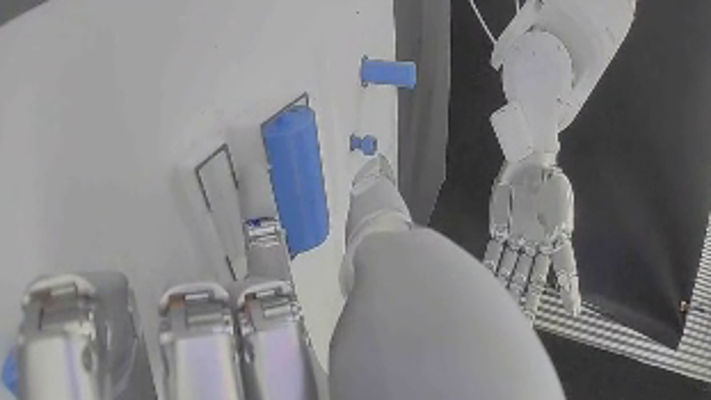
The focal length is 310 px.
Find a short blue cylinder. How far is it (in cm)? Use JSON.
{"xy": [293, 147], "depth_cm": 14.4}
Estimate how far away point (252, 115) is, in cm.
15.2
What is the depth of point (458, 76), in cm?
73.2
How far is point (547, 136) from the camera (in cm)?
27.8
